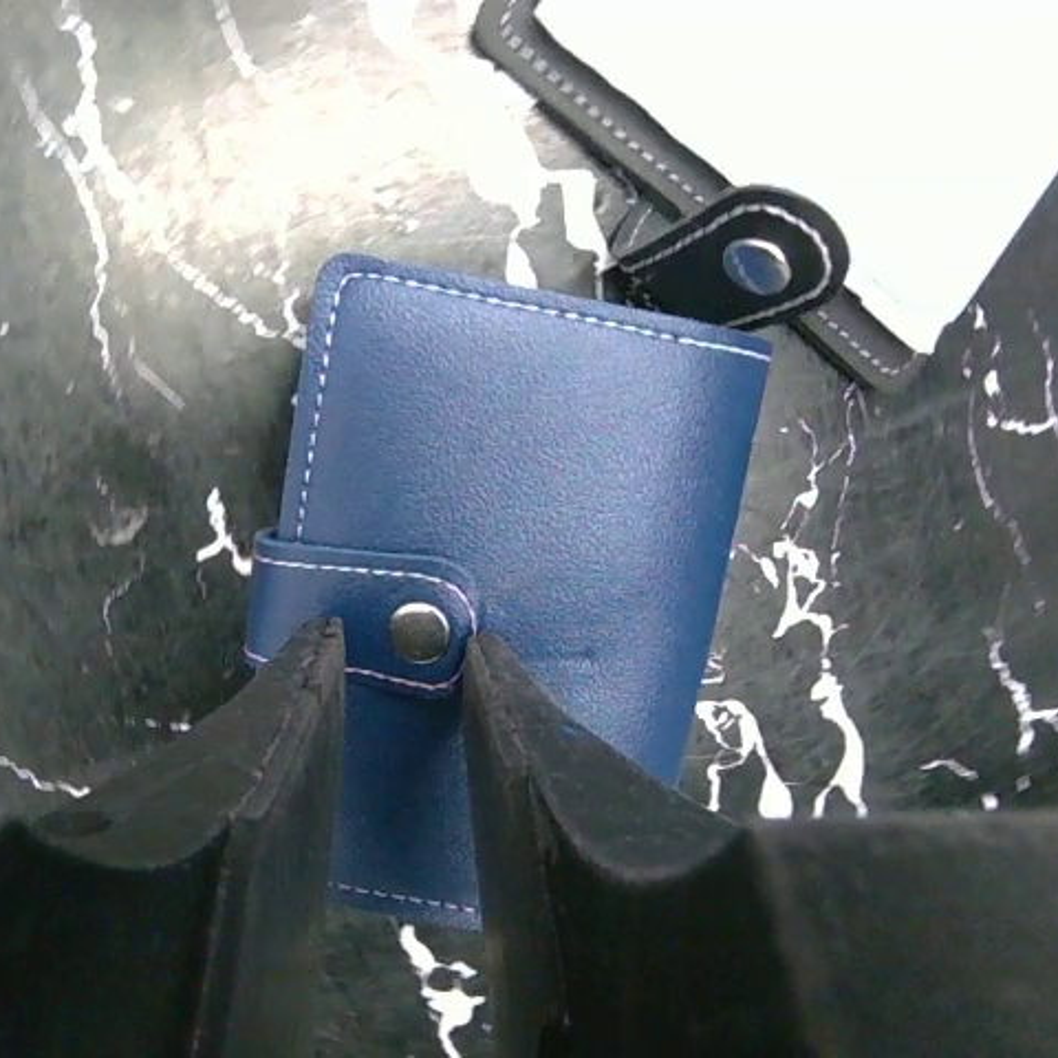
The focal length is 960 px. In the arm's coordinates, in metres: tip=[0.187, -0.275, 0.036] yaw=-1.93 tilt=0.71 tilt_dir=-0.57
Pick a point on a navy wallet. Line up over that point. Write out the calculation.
Navy wallet: pixel (525, 419)
Going straight down, the gripper lands at: (399, 651)
Offset right in the picture ~ 0.018 m
Offset up in the picture ~ 0.037 m
Picture right, in the arm's axes = (cos(yaw), sin(yaw)) = (cos(-1.93), sin(-1.93)) = (-0.352, -0.936)
Picture up, in the arm's axes = (-sin(yaw), cos(yaw)) = (0.936, -0.352)
Move = offset right * picture right + offset up * picture up = 0.018 * (-0.352, -0.936) + 0.037 * (0.936, -0.352) = (0.028, -0.030) m
New position = tip + move = (0.187, -0.275) + (0.028, -0.030) = (0.215, -0.305) m
Length of the move = sqrt(0.028**2 + (-0.030)**2) = 0.041 m
Lined up to begin with (within 0.02 m)? 0.041 >= 0.02, so no
